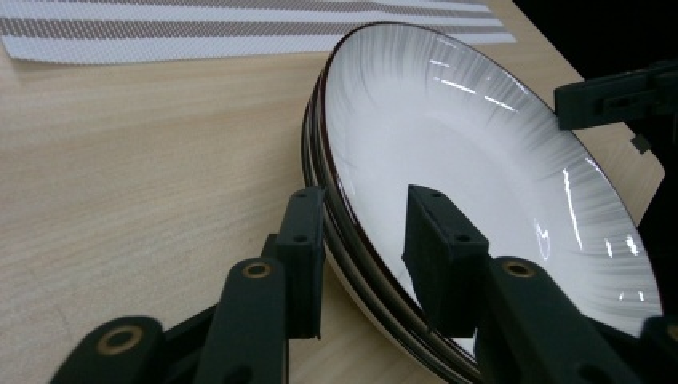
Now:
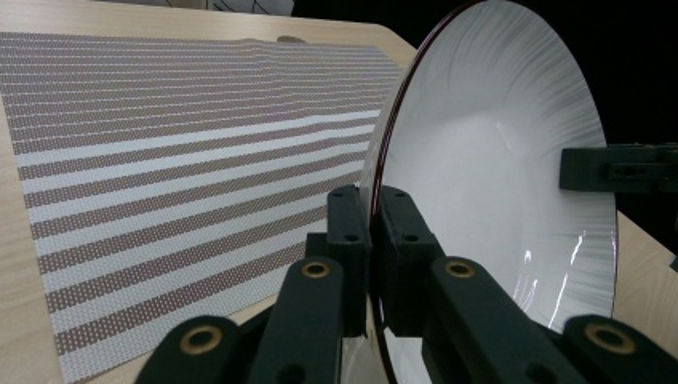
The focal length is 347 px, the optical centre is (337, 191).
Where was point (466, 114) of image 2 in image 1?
out of view
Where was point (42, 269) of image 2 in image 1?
out of view
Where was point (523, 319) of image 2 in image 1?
on the gripper
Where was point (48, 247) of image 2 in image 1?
out of view
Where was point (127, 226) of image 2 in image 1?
out of view
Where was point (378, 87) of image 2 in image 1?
out of view
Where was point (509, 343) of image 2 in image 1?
on the gripper
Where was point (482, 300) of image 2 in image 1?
on the gripper
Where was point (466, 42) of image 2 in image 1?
out of view
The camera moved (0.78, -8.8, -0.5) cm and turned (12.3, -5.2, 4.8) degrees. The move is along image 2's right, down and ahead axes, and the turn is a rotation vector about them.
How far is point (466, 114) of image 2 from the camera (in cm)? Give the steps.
Same point in image 1: out of view, so can't triangulate
Depth by eye ≈ 16.7 cm
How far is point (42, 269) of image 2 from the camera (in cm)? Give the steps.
Same point in image 1: out of view, so can't triangulate
Depth by eye ≈ 17.2 cm
